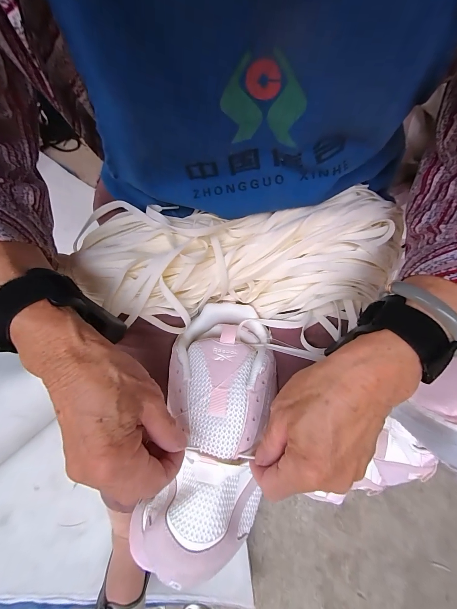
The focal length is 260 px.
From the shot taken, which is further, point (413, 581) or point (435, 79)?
point (413, 581)

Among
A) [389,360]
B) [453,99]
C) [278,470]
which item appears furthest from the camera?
[453,99]

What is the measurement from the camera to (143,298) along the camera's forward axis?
0.253 metres

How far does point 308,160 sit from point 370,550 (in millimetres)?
762

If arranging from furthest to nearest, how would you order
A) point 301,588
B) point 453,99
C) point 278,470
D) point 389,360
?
point 301,588, point 453,99, point 278,470, point 389,360

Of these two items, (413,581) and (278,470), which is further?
(413,581)

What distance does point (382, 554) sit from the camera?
1.791 ft

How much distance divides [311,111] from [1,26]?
0.207 metres

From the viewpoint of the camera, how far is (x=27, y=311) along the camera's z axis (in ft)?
0.521

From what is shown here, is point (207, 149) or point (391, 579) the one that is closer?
point (207, 149)

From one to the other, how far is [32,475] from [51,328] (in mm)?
647

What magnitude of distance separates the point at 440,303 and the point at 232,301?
19.4 cm

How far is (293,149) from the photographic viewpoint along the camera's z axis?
21.6 cm

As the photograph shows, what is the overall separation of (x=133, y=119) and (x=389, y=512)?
0.816 meters

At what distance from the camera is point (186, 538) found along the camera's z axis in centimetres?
20.0

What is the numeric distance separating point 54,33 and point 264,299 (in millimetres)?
254

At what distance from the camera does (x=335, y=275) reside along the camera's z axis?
25.3 cm

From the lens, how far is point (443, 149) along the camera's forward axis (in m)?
0.216

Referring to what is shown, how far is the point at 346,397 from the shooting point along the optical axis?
0.529 feet

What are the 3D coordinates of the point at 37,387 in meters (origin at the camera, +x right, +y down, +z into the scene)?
(-0.418, 0.182, 0.560)

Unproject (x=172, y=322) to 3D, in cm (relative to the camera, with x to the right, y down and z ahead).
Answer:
(-6.4, 2.1, 29.6)

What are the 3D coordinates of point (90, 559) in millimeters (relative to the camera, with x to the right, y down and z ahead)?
(-284, 526, 528)

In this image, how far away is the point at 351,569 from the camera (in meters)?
0.539
